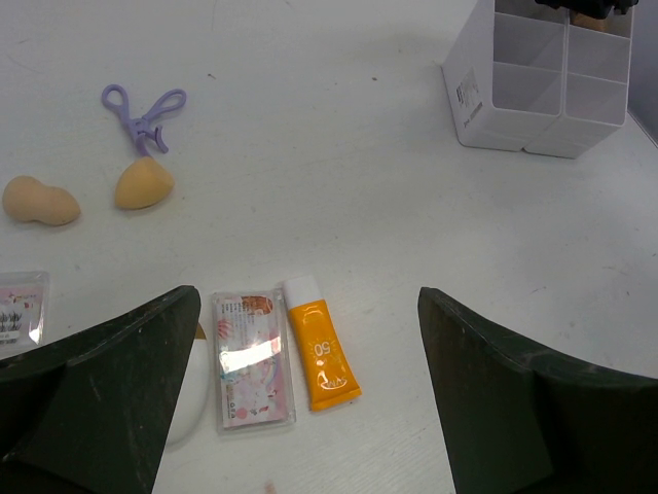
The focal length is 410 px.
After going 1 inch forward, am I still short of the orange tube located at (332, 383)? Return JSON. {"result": true}
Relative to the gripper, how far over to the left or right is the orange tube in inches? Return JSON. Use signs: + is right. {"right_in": 0.6}
